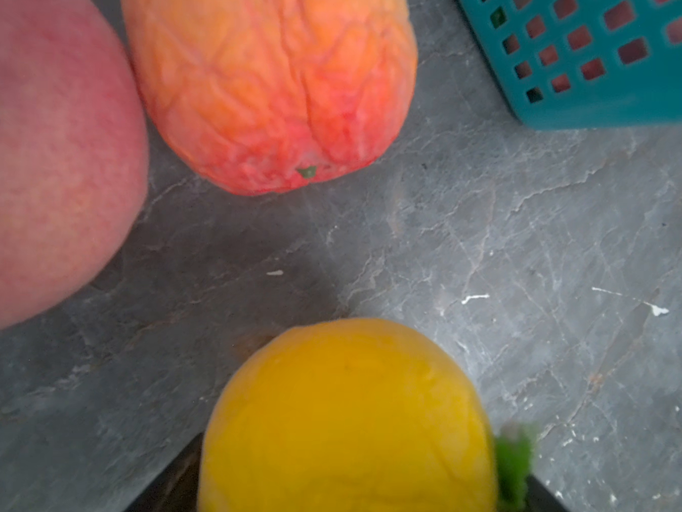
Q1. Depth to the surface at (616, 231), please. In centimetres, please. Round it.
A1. 19cm from the camera.

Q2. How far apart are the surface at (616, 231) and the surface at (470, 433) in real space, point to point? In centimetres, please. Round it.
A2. Looks like 18cm.

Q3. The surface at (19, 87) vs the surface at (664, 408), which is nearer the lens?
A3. It looks like the surface at (19, 87) is nearer.

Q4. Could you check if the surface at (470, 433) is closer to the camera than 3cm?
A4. no

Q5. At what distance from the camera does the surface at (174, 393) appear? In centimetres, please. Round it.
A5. It's about 11cm away.

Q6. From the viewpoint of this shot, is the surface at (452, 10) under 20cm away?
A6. yes

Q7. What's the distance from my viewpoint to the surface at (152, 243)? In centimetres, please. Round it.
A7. Roughly 11cm.

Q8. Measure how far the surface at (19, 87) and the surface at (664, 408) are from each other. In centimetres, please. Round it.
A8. Straight line: 30cm.

